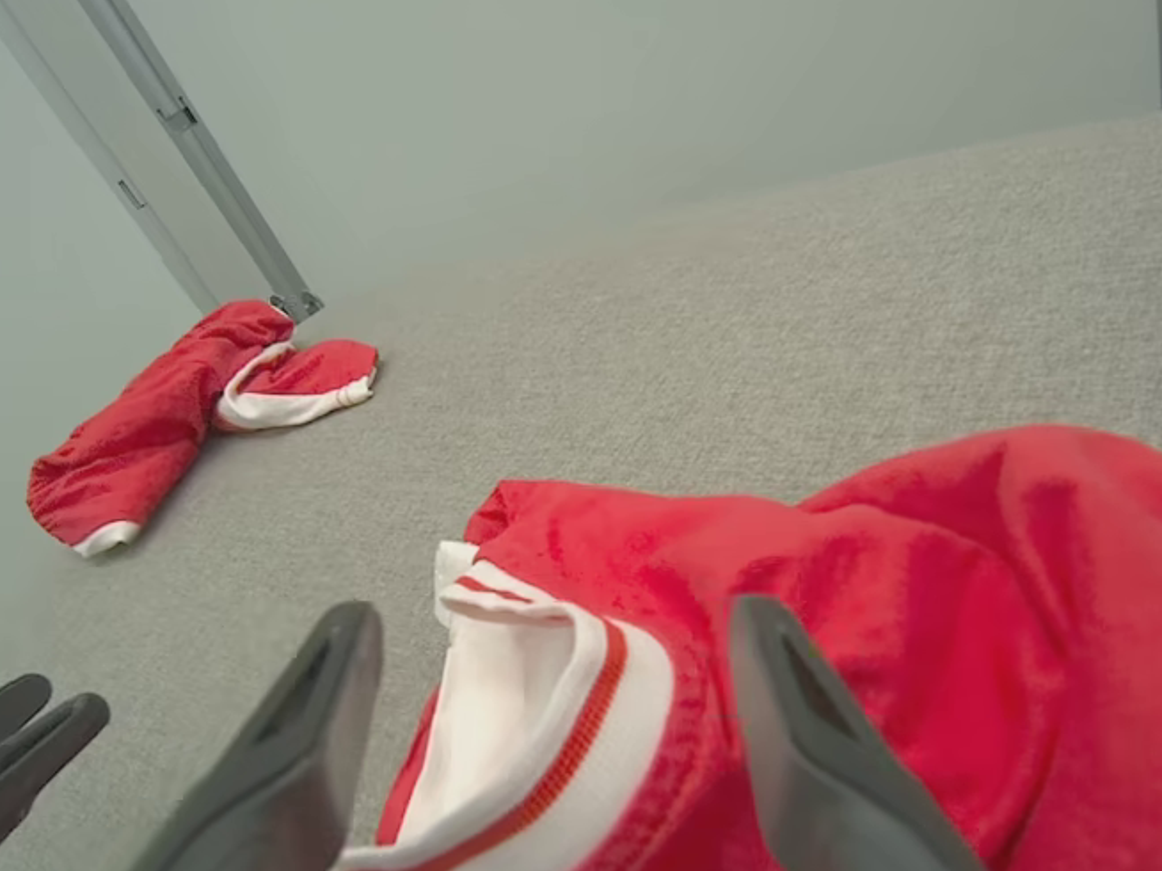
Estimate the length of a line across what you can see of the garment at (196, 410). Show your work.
Physical size ~ 16.2 cm
Opposite edges: (30, 510), (299, 350)
Apparent size = sqrt((299 - 30)**2 + (510 - 350)**2) = 313 px
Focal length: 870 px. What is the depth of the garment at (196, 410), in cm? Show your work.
Distance from the camera = focal length * physical size / apparent size = 870 * 16.2 / 313 = 45.0 cm
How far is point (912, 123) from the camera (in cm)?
62.0
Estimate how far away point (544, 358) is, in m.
0.365
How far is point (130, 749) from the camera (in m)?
0.304
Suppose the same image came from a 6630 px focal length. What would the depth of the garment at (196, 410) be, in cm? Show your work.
Distance from the camera = focal length * physical size / apparent size = 6630 * 16.2 / 313 = 343.2 cm
